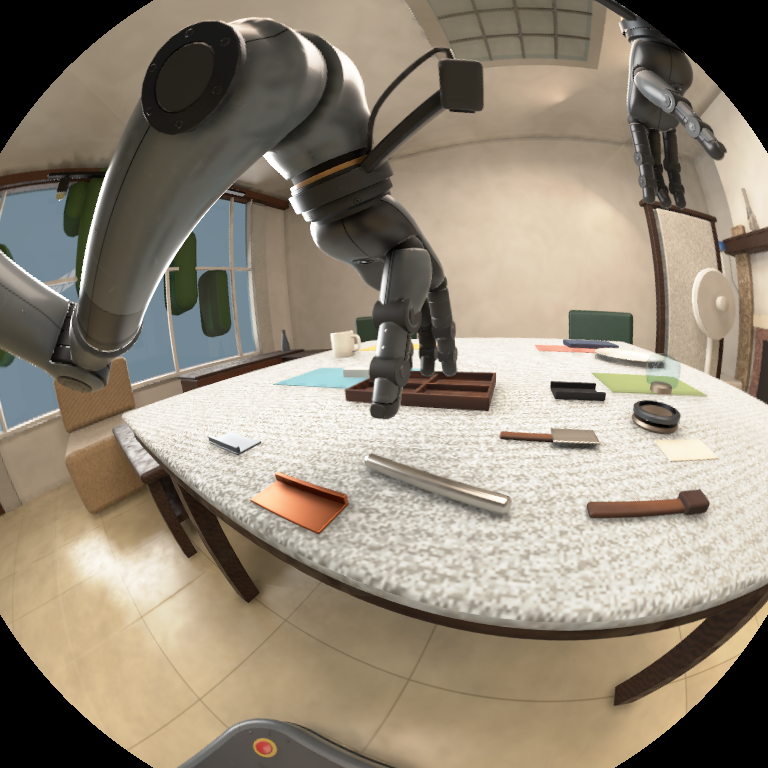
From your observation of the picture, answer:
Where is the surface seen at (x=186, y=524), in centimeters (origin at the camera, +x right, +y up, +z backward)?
(-106.8, -76.0, -104.5)

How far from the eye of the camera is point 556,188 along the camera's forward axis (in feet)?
6.234

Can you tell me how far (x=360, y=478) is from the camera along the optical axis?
9.15 inches

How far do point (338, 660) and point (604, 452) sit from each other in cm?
87.6

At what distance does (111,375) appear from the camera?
58.89 inches

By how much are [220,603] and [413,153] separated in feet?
13.670

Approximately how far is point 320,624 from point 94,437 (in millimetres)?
1901

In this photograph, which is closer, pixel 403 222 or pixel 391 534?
pixel 403 222

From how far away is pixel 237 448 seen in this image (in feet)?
0.924

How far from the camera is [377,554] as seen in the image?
0.144 meters

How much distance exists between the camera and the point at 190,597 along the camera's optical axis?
62.3 centimetres

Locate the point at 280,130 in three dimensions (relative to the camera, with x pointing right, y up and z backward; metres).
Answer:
(-0.040, 0.098, -0.066)

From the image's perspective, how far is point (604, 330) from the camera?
4.387ft

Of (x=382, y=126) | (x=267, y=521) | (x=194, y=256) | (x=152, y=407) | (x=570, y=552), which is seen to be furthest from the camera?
(x=194, y=256)

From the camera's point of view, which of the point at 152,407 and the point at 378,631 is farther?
the point at 378,631

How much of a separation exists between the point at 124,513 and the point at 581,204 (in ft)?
15.274

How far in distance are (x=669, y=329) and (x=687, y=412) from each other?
1.638 m

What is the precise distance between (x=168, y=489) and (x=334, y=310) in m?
2.948

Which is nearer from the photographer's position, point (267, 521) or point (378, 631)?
point (267, 521)

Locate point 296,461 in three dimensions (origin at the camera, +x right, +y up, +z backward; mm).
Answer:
(-93, -82, -269)

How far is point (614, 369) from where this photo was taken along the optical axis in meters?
0.509

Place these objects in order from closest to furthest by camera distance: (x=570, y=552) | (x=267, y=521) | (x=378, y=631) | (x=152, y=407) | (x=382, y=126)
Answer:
(x=570, y=552)
(x=267, y=521)
(x=152, y=407)
(x=378, y=631)
(x=382, y=126)

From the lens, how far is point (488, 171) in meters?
2.165
